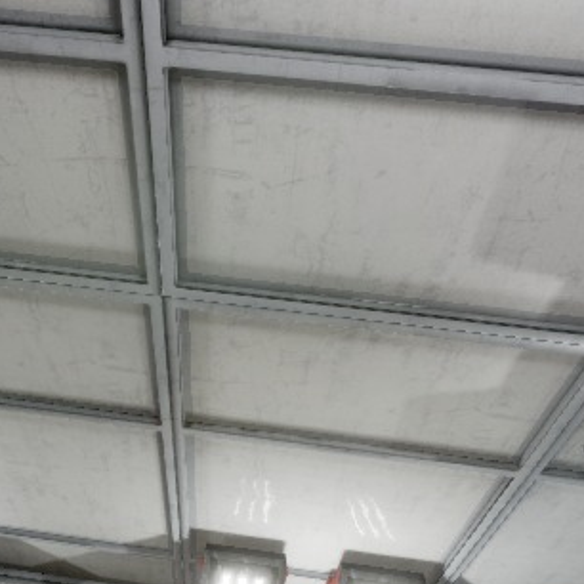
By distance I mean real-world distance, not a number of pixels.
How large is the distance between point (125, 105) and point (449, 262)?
138cm

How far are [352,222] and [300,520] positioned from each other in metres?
2.53

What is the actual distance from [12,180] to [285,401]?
1722 millimetres

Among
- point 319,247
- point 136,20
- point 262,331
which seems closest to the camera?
point 136,20

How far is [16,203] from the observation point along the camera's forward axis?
2.45 metres

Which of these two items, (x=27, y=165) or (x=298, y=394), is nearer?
(x=27, y=165)

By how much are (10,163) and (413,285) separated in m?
1.69

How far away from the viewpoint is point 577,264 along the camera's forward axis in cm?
250

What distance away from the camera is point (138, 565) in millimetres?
4970

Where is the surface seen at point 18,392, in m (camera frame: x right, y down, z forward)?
(-1.59, 0.58, 3.36)

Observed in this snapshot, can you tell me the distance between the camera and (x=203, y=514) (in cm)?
421

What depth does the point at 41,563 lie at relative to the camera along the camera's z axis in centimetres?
514

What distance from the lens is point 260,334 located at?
2.89 meters

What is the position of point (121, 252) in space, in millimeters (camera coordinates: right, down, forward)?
(-747, -164, 2596)

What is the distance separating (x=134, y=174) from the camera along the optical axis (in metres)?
2.33

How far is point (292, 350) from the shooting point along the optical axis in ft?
9.69

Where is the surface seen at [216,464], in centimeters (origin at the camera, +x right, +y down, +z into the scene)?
(-48, 109, 373)

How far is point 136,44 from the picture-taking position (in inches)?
76.3

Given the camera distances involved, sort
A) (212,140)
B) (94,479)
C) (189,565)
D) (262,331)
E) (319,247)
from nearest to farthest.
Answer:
(212,140) < (319,247) < (262,331) < (94,479) < (189,565)

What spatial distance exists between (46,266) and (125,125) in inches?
33.0

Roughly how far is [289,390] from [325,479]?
0.91 meters

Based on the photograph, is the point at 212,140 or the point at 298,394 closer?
the point at 212,140

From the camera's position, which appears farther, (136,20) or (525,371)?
(525,371)
